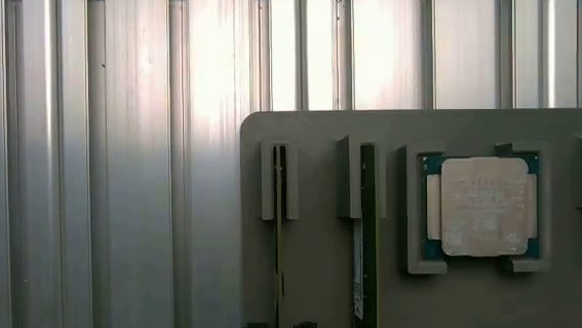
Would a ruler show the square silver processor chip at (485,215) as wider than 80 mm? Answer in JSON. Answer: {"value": false}
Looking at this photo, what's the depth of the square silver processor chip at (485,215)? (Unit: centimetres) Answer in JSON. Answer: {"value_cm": 17.4}
